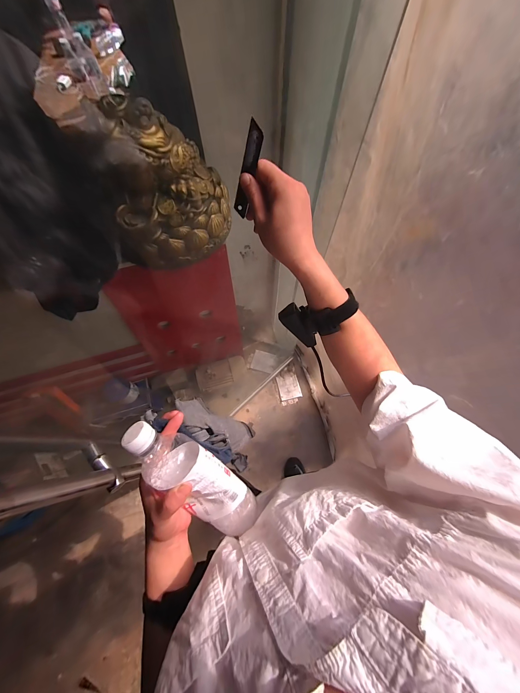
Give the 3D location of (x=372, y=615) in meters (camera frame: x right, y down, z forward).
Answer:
(0.065, 0.157, 0.151)

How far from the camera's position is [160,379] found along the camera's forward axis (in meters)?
1.456

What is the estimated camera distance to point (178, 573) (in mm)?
332

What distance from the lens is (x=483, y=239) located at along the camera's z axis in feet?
1.174

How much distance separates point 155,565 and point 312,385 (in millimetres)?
1342

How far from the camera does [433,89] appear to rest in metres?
0.372

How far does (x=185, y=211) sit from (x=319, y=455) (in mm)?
1400

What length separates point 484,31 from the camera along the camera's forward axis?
296 millimetres

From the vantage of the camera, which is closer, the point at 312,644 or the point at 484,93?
the point at 312,644

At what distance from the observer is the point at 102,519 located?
136.1 centimetres

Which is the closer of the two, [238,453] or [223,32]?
[223,32]

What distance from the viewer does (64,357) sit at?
6.341 feet

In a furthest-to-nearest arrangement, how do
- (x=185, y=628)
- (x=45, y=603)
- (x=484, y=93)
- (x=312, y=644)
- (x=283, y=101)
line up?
(x=45, y=603) > (x=283, y=101) > (x=484, y=93) > (x=185, y=628) > (x=312, y=644)

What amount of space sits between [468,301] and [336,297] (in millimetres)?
244

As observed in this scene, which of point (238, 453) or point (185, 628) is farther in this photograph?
point (238, 453)

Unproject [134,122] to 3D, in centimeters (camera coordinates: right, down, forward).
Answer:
(-21.4, -38.2, 44.2)

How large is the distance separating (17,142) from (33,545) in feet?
6.009

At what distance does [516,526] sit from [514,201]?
34.8 centimetres

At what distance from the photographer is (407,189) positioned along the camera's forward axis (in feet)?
1.527

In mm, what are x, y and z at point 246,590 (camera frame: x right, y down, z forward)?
(-12, 225, 239)

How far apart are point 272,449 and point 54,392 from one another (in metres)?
1.141

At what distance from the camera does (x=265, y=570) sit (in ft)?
0.787

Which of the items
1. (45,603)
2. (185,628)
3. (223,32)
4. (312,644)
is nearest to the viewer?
(312,644)
